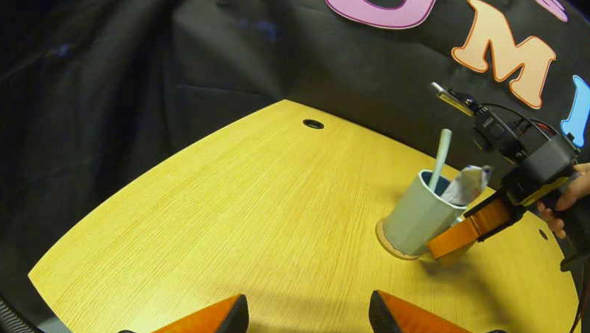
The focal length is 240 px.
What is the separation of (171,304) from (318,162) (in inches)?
13.32

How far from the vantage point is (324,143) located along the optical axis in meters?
0.491

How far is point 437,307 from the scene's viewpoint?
0.197m

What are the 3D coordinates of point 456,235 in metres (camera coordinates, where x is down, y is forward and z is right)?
(0.080, 0.208, 0.179)

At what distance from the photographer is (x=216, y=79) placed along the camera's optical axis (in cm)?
58.4

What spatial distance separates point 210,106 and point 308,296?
0.600 meters

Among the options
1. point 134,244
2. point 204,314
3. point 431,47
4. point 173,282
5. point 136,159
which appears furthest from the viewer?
point 136,159

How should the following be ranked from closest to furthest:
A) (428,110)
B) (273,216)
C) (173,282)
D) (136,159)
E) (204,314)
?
(204,314), (173,282), (273,216), (428,110), (136,159)

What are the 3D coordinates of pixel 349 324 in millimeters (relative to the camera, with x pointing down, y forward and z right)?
(168, 174, 51)

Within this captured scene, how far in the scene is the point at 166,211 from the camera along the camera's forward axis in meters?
0.248

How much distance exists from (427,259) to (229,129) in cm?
42.8

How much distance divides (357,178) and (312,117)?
27.6 centimetres

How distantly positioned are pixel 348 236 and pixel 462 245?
142 millimetres

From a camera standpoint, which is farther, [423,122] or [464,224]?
[423,122]

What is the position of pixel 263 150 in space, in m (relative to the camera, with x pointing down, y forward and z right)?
(-0.033, 0.415, -0.055)

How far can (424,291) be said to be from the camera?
217mm

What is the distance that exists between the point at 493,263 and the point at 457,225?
0.211 meters

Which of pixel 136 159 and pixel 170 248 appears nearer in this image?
pixel 170 248

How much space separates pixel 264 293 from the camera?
0.191 meters

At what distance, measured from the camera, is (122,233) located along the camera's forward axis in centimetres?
20.3

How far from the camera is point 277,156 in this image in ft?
1.325

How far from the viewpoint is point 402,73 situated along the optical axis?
52.9 cm

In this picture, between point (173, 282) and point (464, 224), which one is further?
point (464, 224)
